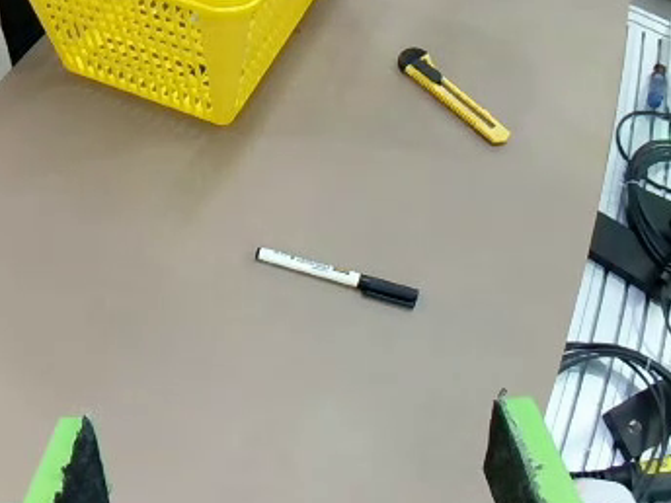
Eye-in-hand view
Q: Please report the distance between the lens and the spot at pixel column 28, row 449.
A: 47.7 centimeters
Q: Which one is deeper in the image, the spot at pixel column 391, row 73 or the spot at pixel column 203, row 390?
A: the spot at pixel column 391, row 73
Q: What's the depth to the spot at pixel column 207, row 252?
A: 58.0 centimeters
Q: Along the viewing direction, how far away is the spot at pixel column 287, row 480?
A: 49.4 centimeters
